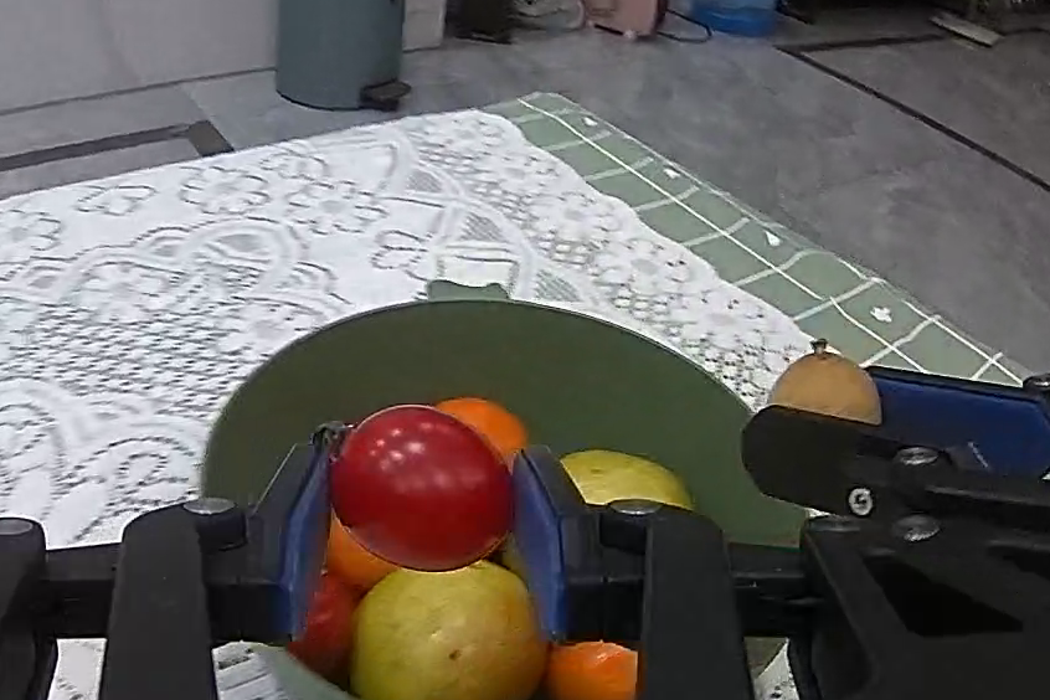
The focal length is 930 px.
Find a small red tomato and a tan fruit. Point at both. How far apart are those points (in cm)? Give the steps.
Small red tomato: pixel (423, 493), depth ≈ 14.1 cm
Tan fruit: pixel (823, 381), depth ≈ 17.7 cm
Gap in the image plane ≈ 8.2 cm
Depth gap = 17.7 - 14.1 = 3.6 cm
Total distance = √(gap in the image plane² + depth gap²) = √(8.2² + 3.6²) = 9.0 cm
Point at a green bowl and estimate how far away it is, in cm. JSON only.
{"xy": [582, 381], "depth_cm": 36.6}
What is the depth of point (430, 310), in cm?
36.3
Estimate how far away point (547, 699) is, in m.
0.281
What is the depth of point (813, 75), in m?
2.246
